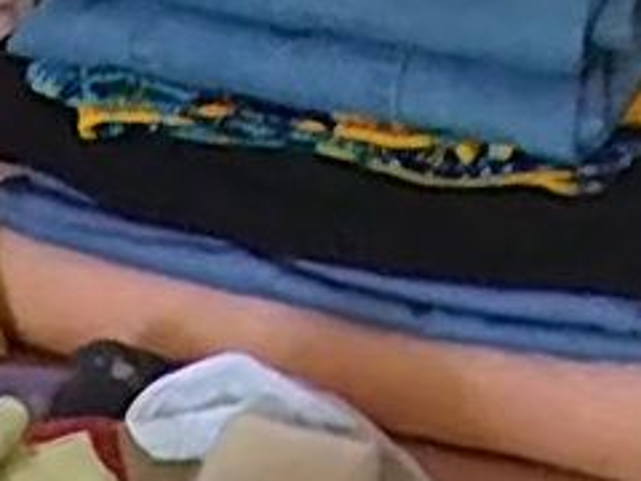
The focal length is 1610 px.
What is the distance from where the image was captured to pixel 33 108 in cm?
63.4

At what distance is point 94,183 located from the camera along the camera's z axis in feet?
2.04

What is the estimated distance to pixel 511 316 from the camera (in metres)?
0.57

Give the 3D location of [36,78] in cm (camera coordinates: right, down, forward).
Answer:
(-11.2, -6.4, 63.0)

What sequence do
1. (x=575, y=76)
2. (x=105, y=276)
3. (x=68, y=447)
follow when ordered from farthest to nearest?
(x=105, y=276) > (x=575, y=76) > (x=68, y=447)

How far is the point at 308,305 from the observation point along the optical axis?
583mm

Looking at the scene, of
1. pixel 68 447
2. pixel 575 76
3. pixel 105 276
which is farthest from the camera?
pixel 105 276

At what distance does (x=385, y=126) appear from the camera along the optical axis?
1.910ft

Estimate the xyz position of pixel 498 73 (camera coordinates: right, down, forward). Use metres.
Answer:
(0.061, -0.057, 0.552)

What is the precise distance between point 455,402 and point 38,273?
0.17m

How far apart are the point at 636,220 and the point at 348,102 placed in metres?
0.11

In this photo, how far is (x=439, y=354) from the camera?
22.59 inches

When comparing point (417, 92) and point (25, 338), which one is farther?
point (25, 338)

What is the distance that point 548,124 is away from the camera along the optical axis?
1.814ft

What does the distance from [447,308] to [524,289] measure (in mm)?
28

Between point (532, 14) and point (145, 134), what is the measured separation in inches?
6.10

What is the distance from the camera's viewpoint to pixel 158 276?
60.2 centimetres

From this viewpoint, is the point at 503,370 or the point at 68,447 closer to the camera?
the point at 68,447

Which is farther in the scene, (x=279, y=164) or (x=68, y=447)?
(x=279, y=164)

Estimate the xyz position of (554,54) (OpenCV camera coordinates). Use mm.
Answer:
(79, -63, 551)

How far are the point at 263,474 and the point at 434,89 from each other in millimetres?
164

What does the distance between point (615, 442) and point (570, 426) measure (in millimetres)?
16

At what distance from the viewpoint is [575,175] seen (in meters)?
0.57
